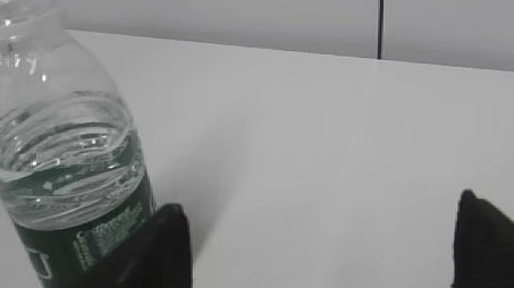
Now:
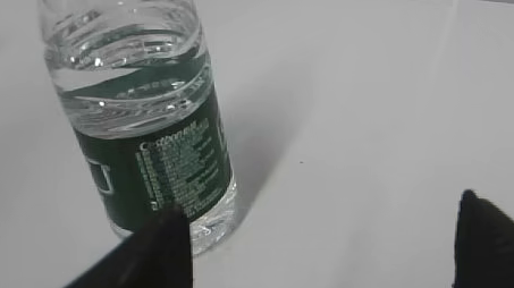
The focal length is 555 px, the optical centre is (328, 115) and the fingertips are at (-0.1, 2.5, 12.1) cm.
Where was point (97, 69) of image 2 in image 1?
[34, 168]
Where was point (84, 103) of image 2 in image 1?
[22, 200]
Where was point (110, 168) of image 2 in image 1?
[49, 256]
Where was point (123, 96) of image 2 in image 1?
[60, 192]
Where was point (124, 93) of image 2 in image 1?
[61, 187]
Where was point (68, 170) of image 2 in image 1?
[4, 251]
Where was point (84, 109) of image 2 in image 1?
[23, 203]
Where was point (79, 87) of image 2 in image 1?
[17, 179]
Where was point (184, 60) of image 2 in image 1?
[120, 152]
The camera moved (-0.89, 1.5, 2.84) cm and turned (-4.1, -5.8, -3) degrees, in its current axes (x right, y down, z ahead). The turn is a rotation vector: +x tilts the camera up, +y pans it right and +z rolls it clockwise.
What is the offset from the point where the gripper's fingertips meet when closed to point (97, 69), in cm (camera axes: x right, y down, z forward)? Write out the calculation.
In image 1: (34, 168)
Lens distortion: small
Corrected for the turn = (34, 168) rotated by (4.1, 5.8, 3) degrees = (102, 113)
Shift in y = 113 - 69 = 44 px
Pixels from centre = 113 - 115 = -2 px
Depth = (focal length × move down - pixels from centre × move ahead) / shift = (555 × 1.5 - (-2) × 2.84) / 44 = (832.5 - (-5.68)) / 44 = 838.18 / 44 = 19.0 cm
Right of the camera = (x - centre x) × depth / focal length = (97 - 328) × 19.0 / 555 = -7.9 cm
Down from the camera = (y - centre y) × depth / focal length = (69 - 115) × 19.0 / 555 = -1.6 cm
Offset = (right, down, depth) - fingertips = (-7.9, -1.6, 19.0) - (-0.1, 2.5, 12.1) = (-7.8, -4.1, 6.9) cm
If I closed now, would that point be between the fingertips? no
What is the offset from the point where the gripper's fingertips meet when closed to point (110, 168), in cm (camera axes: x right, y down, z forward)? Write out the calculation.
In image 1: (49, 256)
Lens distortion: small
Corrected for the turn = (49, 256) rotated by (4.1, 5.8, 3) degrees = (114, 197)
Shift in y = 197 - 168 = 29 px
Pixels from centre = 197 - 115 = 82 px
Depth = (focal length × move down - pixels from centre × move ahead) / shift = (555 × 1.5 - 82 × 2.84) / 29 = (832.5 - 232.88) / 29 = 599.62 / 29 = 20.7 cm
Right of the camera = (x - centre x) × depth / focal length = (110 - 328) × 20.7 / 555 = -8.1 cm
Down from the camera = (y - centre y) × depth / focal length = (168 - 115) × 20.7 / 555 = 2.0 cm
Offset = (right, down, depth) - fingertips = (-8.1, 2.0, 20.7) - (-0.1, 2.5, 12.1) = (-8.0, -0.5, 8.6) cm
If I closed now, would that point be between the fingertips? no
